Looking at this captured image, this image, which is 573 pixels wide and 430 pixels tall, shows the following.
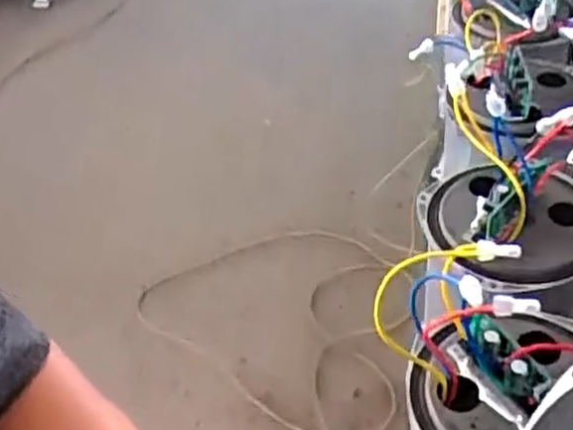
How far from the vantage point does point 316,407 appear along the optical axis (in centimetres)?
173.8

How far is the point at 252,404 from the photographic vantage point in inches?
64.54

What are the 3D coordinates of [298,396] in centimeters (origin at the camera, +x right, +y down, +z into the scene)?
(2.8, 43.1, 175.0)

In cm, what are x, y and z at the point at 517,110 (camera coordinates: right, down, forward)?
(20.1, -9.1, 64.1)

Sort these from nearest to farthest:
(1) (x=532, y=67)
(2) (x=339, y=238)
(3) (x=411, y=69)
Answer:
(1) (x=532, y=67) < (2) (x=339, y=238) < (3) (x=411, y=69)

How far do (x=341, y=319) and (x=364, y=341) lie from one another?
0.09m

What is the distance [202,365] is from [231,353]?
0.294 feet

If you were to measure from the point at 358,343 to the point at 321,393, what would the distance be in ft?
0.55

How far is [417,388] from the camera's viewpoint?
0.46 metres

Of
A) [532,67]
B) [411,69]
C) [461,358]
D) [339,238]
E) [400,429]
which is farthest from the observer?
[411,69]

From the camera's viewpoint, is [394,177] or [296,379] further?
[394,177]

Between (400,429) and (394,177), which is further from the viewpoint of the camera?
(394,177)

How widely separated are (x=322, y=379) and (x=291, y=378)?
0.245ft

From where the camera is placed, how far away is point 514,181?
54.1 cm

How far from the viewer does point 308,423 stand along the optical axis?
1671 mm

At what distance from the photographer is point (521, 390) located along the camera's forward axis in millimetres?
434

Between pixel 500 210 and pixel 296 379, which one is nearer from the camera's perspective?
pixel 500 210

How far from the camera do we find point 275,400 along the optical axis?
1.74 m

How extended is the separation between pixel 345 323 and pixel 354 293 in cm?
9.5

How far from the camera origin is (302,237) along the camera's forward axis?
219.1cm

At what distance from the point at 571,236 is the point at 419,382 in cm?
18.4

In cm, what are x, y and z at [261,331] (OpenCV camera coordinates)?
(-6.4, 29.9, 189.8)

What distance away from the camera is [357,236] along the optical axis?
6.927ft
